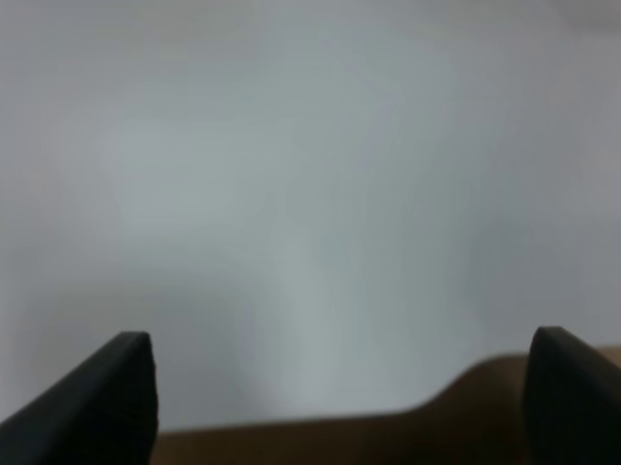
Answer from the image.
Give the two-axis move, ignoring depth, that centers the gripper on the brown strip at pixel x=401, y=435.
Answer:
Translate 3.8 cm to the right and 15.4 cm down.
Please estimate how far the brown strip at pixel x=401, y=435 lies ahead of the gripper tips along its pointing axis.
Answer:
The brown strip at pixel x=401, y=435: 15.5 cm.
